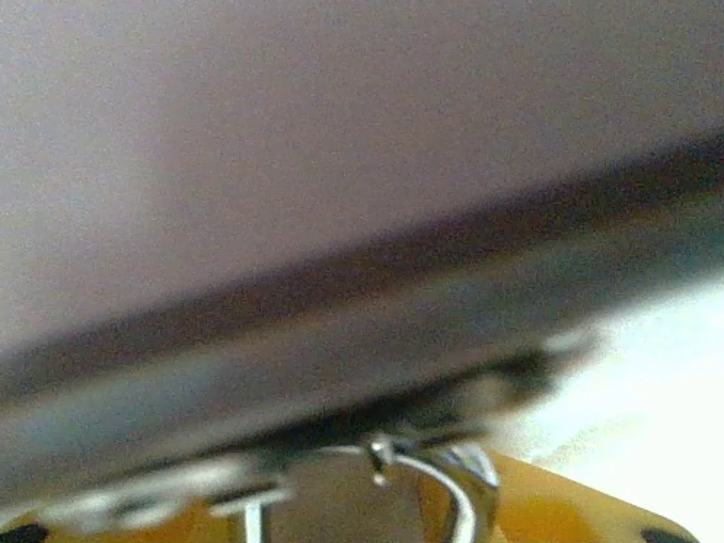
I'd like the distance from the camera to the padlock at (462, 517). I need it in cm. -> 6.8 cm
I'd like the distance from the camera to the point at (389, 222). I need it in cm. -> 10.2 cm
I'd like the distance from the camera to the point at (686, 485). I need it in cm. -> 9.7 cm
